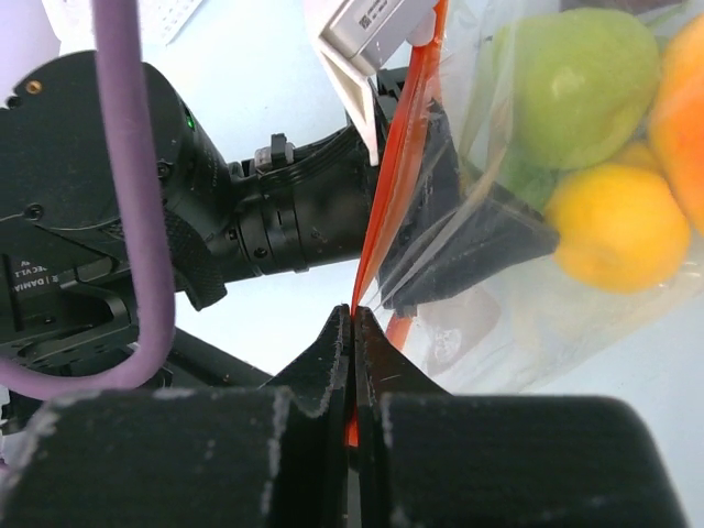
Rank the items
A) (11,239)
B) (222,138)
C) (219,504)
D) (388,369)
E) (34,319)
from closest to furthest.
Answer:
1. (219,504)
2. (388,369)
3. (11,239)
4. (34,319)
5. (222,138)

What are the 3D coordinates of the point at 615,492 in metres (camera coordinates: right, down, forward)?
(0.018, 0.016, 0.029)

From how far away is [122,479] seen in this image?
0.03 m

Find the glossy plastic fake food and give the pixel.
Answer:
[616,226]

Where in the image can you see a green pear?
(578,83)

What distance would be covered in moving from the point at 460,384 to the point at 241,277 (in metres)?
0.18

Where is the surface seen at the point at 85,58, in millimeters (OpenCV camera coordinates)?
(-89, -67, 140)

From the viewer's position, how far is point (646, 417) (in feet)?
0.87

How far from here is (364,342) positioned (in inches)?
4.20

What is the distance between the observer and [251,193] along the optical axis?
0.641 ft

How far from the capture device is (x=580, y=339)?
277 millimetres

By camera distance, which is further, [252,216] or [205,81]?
[205,81]

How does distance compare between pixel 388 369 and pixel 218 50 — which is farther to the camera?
pixel 218 50

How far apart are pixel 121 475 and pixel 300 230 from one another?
6.60 inches

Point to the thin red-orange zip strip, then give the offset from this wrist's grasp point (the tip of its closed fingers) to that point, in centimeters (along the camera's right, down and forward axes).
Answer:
[396,164], offset (1.6, -5.2, 0.6)

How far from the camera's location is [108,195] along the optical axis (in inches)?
5.27

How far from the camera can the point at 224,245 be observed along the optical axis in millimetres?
198

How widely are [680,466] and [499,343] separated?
0.419 ft

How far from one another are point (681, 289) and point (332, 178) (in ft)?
0.74

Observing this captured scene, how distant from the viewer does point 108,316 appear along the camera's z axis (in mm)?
187
